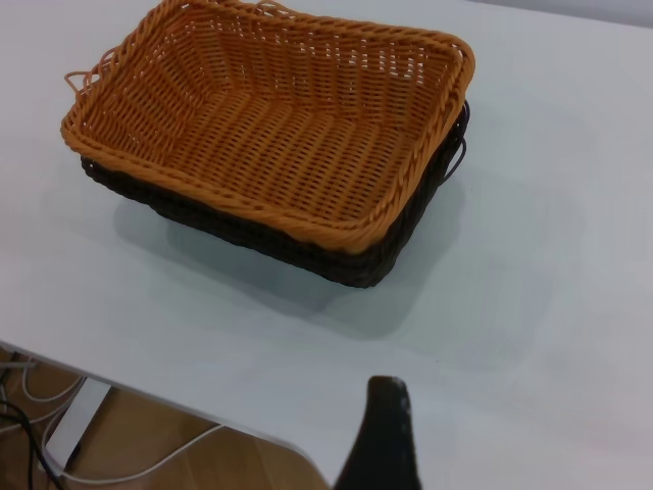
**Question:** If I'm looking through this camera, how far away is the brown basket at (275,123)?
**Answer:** 23.9 in

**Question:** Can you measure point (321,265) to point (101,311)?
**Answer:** 8.6 in

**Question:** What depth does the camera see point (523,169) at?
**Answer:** 23.4 in

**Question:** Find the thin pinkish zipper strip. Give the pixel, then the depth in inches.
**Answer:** Not in view

